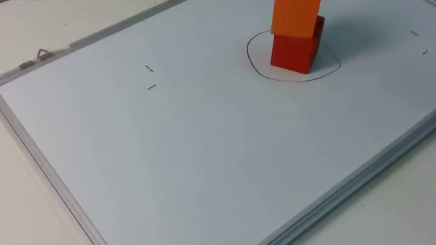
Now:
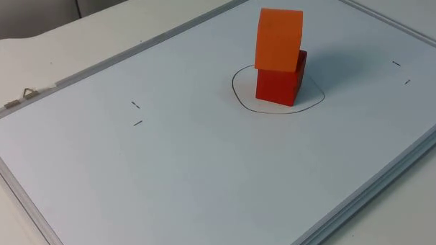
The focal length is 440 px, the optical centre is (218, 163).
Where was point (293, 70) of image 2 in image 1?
[310, 36]
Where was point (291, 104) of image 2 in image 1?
[306, 72]
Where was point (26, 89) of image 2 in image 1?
[40, 50]
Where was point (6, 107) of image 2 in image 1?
[21, 68]
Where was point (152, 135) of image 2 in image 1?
[165, 100]
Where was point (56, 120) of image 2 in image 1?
[70, 82]
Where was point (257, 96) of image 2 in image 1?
[272, 63]
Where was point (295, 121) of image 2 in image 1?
[309, 89]
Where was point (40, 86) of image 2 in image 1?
[54, 47]
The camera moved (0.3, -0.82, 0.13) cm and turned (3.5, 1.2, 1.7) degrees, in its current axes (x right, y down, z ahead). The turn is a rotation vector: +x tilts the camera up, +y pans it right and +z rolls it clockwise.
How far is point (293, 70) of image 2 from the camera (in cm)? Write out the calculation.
In image 1: (310, 36)
Lens distortion: small
Corrected for the turn = (310, 36) rotated by (-3.5, -1.2, -1.7) degrees = (296, 63)
Shift in y = 63 − 70 = -7 px, too small to triangulate
Depth ≈ 51.7 cm
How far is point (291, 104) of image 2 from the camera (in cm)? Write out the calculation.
In image 1: (306, 72)
Lens distortion: small
Corrected for the turn = (306, 72) rotated by (-3.5, -1.2, -1.7) degrees = (293, 98)
Shift in y = 98 − 104 = -6 px, too small to triangulate
Depth ≈ 55.9 cm
